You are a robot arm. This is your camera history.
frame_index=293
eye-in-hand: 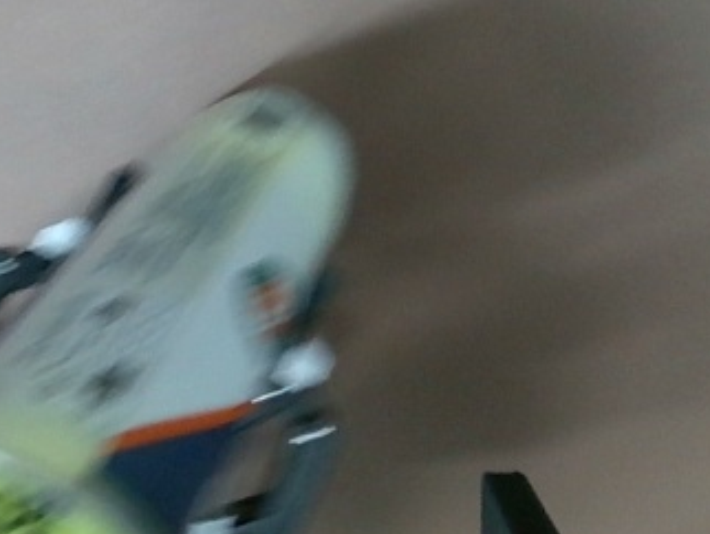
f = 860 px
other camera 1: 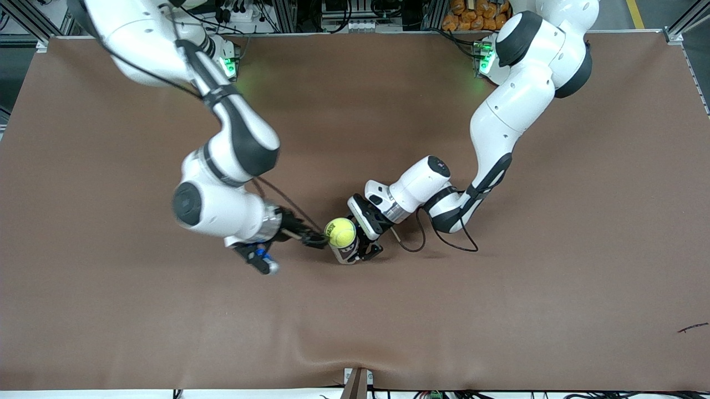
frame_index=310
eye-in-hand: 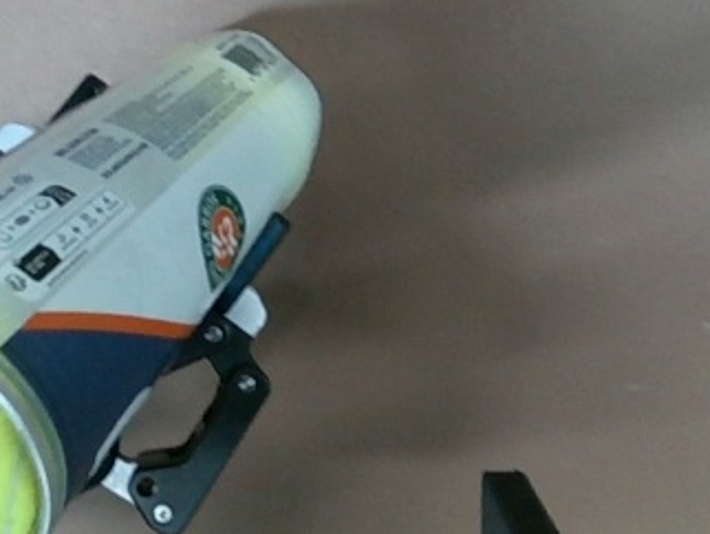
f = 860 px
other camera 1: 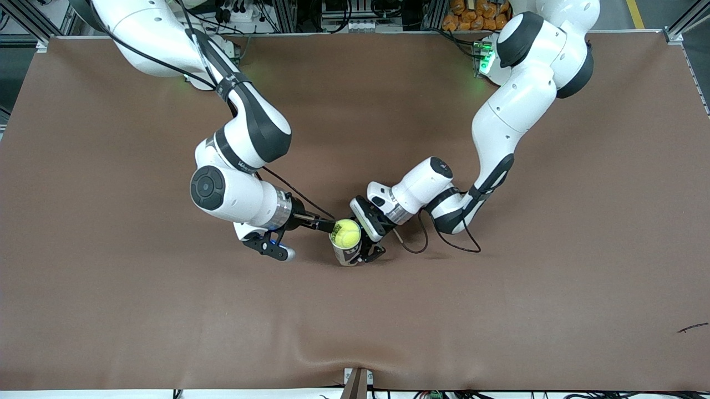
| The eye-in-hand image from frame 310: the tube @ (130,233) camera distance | 7.0in |
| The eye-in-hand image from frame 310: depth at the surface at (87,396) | 6.1in |
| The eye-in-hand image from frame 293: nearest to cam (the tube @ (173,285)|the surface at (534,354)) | the tube @ (173,285) |
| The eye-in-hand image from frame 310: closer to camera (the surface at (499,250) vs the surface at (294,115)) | the surface at (294,115) |
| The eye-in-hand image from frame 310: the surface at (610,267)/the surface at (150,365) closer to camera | the surface at (150,365) |
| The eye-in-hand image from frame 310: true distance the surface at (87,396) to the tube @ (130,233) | 1.5in |
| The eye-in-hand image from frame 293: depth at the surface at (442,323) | 14.4in |
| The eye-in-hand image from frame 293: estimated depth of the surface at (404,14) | 12.0in |
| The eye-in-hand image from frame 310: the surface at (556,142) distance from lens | 12.3in |
